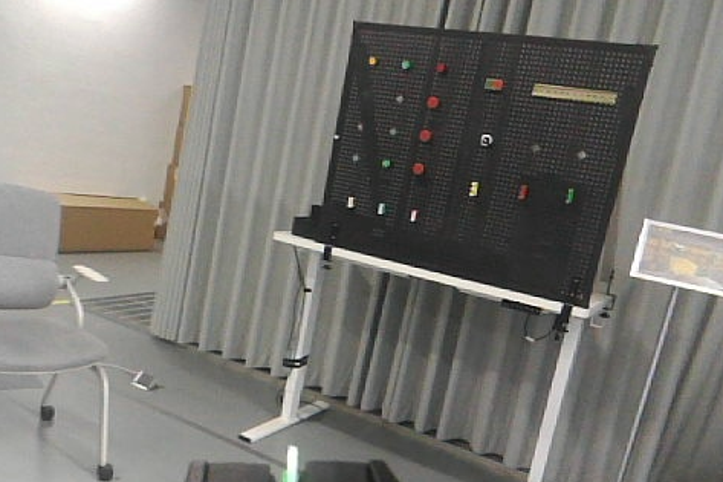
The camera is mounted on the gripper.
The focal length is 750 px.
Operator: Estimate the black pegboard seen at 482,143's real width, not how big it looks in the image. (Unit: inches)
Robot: 37.0 in
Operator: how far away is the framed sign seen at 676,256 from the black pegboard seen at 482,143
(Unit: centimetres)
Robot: 68.5 cm
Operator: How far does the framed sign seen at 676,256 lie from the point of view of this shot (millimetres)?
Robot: 2335 mm
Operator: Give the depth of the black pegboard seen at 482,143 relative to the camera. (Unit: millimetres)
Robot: 2392 mm
